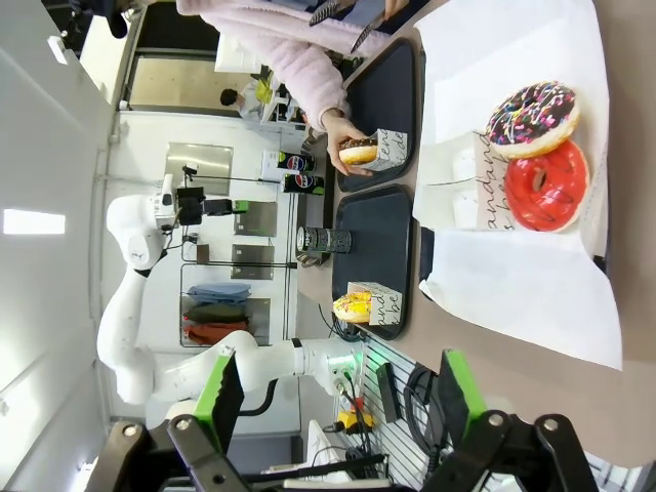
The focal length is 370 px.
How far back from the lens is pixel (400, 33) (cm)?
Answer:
60.1
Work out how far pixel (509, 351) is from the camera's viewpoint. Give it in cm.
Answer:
37.0
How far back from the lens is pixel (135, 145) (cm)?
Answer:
412.9
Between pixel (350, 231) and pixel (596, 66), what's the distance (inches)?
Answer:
24.2
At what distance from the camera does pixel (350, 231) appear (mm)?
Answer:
815
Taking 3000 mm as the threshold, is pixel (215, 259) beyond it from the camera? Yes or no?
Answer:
yes
